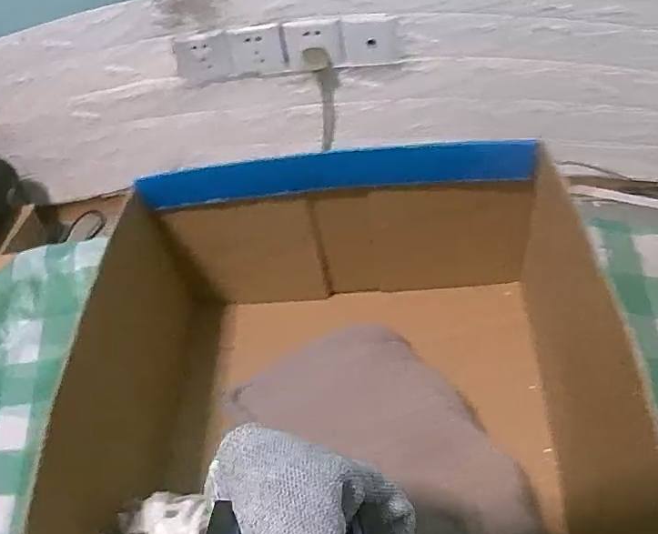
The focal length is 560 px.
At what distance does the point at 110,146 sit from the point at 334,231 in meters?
0.76

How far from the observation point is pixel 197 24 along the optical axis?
77.9 centimetres

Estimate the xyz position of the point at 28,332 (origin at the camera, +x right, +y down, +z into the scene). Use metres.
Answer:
(-0.225, 0.042, 0.375)

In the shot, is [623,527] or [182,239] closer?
[623,527]

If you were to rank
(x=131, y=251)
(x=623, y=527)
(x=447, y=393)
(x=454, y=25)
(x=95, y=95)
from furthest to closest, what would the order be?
(x=95, y=95) > (x=454, y=25) > (x=131, y=251) > (x=447, y=393) > (x=623, y=527)

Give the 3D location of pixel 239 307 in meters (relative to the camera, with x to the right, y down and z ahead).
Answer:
(-0.059, 0.026, 0.367)

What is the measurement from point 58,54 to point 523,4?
2.358 feet

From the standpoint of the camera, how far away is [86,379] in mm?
225

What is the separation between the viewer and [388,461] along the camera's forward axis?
242 millimetres

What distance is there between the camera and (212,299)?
0.36 metres

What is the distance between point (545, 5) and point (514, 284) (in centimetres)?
58.1

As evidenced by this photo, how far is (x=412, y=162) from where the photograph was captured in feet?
0.94

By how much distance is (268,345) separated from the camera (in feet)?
1.13

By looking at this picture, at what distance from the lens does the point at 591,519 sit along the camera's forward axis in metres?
0.21

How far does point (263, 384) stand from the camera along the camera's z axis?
300 millimetres

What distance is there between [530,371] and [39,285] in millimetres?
356

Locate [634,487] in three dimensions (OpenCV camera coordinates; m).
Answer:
(0.114, 0.074, 0.171)

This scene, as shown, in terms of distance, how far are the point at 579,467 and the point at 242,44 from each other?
0.76 metres

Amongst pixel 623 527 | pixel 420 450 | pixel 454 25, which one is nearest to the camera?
pixel 623 527

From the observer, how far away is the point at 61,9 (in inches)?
29.40

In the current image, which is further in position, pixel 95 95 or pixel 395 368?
pixel 95 95

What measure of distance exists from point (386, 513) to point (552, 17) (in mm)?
820

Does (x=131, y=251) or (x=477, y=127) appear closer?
(x=131, y=251)
